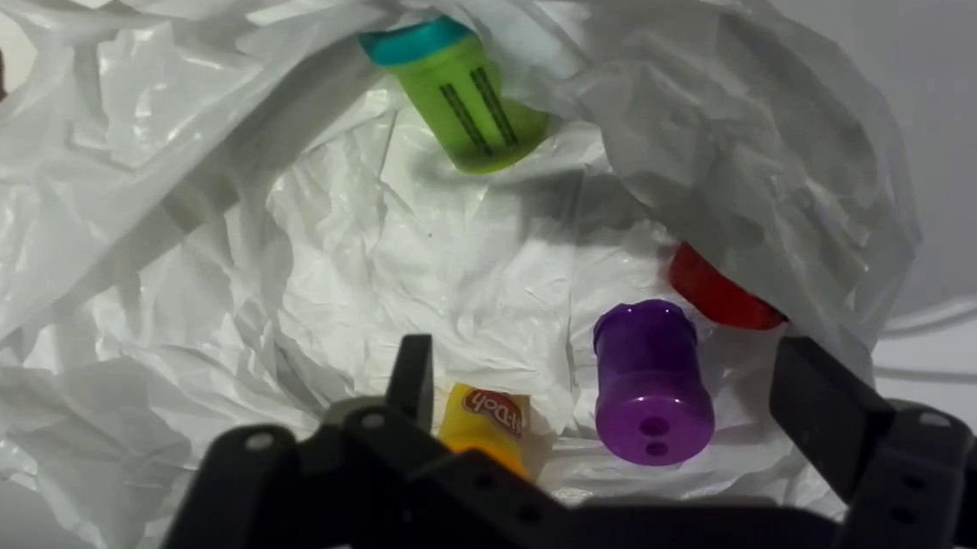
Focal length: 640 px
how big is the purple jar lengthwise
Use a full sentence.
The longest visible dimension of the purple jar is 6.9 centimeters.
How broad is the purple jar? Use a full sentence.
The purple jar measures 4.1 centimeters across.
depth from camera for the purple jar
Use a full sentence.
The camera sees the purple jar at a depth of 24.4 centimeters.
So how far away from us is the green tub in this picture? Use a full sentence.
The camera depth at the green tub is 19.7 centimeters.
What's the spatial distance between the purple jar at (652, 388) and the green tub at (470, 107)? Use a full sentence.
The estimated distance from the green tub to the purple jar is 12.7 centimeters.
